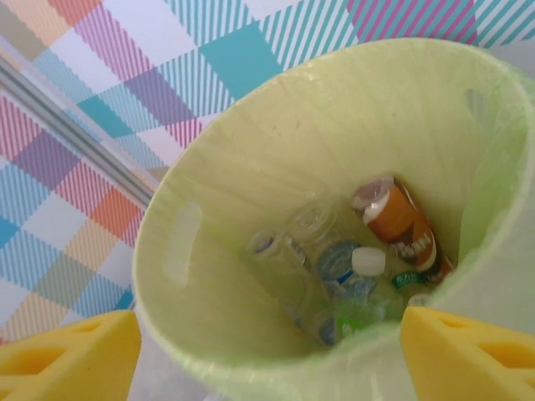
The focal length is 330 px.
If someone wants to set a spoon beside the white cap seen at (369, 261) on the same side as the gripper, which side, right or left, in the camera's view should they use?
left
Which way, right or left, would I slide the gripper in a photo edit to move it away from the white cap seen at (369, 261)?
left
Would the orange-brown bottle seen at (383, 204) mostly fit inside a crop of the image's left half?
no
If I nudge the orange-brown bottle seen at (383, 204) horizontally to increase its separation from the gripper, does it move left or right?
right
